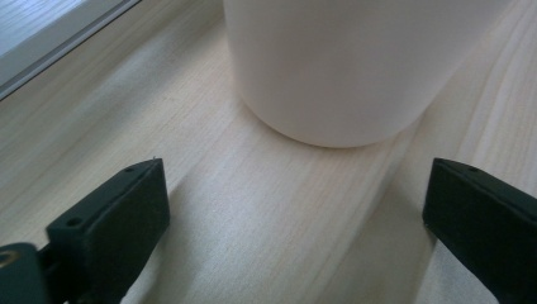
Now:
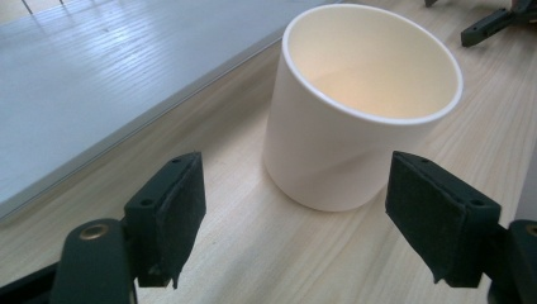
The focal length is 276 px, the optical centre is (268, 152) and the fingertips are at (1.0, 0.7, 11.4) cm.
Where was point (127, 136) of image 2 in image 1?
[22, 77]
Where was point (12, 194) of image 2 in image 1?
out of view
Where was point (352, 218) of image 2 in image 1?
[388, 154]
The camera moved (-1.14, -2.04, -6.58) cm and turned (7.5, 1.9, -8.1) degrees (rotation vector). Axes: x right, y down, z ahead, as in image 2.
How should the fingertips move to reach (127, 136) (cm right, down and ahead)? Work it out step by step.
Same point in image 1: (22, 77)
Lens distortion: small
Corrected for the turn = (22, 77) rotated by (-7.5, -1.9, 8.1) degrees = (25, 79)
Parallax in x = 25 - 127 = -102 px
Pixels from centre = 25 - 268 = -243 px
Depth = (focal length * move right - pixels from centre * move ahead) / parallax = (276 * (-1.14) - (-243) * (-6.58)) / (-102) = (-314.64 - 1598.94) / (-102) = -1913.58 / (-102) = 18.8 cm
Right of the camera = (x - centre x) * depth / focal length = (127 - 268) * 18.8 / 276 = -9.6 cm
Down from the camera = (y - centre y) * depth / focal length = (136 - 152) * 18.8 / 276 = -1.1 cm
Offset = (right, down, depth) - fingertips = (-9.6, -1.1, 18.8) - (1.0, 0.7, 11.4) = (-10.6, -1.8, 7.4) cm
Would the fingertips close on that exact spot? no
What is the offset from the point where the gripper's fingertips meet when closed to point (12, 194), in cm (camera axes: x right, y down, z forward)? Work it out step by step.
Same point in image 1: out of view, so can't triangulate
Depth by eye ~ 14.6 cm
Right of the camera ~ -13.7 cm
Down from the camera ~ 2.3 cm
Offset = (right, down, depth) - fingertips = (-13.7, 2.3, 14.6) - (1.0, 0.7, 11.4) = (-14.7, 1.6, 3.2) cm
Would the fingertips close on that exact spot? no
